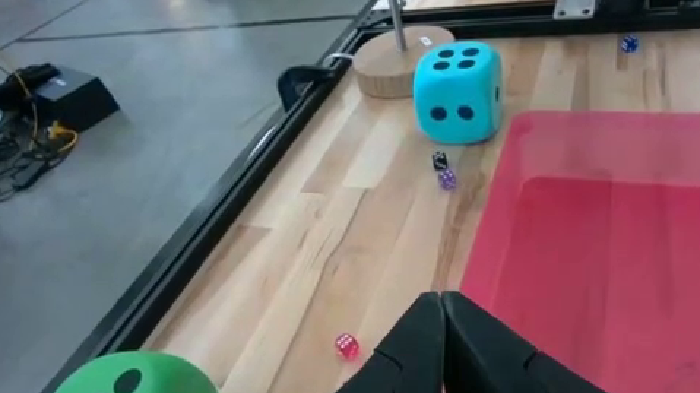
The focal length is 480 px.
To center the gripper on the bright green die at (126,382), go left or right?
Left
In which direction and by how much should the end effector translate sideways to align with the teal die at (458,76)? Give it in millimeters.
46 mm right
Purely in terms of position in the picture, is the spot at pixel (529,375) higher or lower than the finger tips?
Lower
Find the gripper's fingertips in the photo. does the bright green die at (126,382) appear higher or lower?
Lower
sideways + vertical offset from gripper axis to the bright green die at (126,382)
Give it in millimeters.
172 mm left and 127 mm down
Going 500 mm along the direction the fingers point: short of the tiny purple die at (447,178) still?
Nope
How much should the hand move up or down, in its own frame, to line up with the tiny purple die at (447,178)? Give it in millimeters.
59 mm down
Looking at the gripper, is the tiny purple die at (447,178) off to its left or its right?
Right
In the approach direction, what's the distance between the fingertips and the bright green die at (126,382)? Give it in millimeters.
133 mm
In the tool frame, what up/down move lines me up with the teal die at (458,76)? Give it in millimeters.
35 mm up
